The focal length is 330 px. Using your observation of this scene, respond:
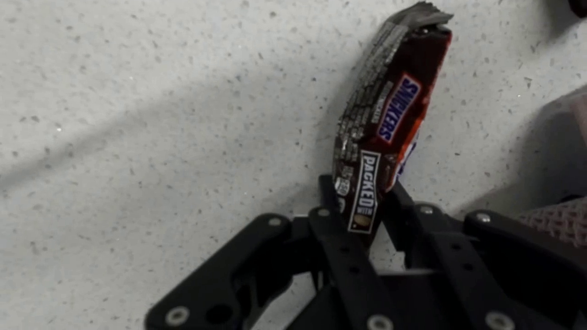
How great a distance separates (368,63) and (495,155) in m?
0.09

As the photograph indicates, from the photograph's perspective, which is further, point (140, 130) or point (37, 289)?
point (37, 289)

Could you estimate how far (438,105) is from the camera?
0.16 m

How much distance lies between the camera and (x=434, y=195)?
18.0 centimetres

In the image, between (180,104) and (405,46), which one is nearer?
(405,46)

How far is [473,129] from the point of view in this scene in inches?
6.62

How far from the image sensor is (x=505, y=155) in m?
0.17

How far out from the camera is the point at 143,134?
0.502 ft

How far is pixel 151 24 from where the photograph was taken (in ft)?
0.45

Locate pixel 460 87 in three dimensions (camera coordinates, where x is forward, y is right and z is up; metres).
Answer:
(0.159, 0.078, 0.035)

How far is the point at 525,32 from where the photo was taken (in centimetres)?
15.3

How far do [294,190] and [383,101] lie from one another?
6.6 cm

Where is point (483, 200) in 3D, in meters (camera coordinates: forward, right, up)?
(0.184, 0.102, -0.022)

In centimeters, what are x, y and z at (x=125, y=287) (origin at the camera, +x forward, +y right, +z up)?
(18.2, -9.3, -6.8)

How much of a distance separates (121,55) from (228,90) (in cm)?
4.5

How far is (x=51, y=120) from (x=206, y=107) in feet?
0.22

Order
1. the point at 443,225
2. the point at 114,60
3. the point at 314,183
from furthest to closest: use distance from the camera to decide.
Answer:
the point at 314,183, the point at 114,60, the point at 443,225

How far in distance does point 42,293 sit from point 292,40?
0.604 feet

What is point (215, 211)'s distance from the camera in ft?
0.56

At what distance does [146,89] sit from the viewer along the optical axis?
14.6cm

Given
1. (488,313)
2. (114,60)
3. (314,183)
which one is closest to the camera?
(488,313)

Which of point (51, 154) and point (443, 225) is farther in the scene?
point (51, 154)

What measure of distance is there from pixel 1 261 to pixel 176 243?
0.284 feet
